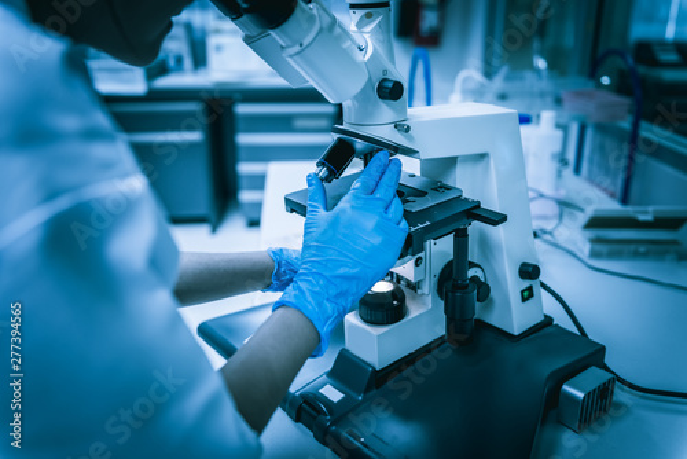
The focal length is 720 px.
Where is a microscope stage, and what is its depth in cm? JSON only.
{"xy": [417, 205], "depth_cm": 69.0}
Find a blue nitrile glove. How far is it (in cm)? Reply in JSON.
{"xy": [346, 246], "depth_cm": 64.4}
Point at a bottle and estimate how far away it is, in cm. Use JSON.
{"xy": [543, 161], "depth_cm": 116.1}
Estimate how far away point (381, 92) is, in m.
0.665
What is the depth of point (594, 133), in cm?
140.4
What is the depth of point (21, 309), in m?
0.477
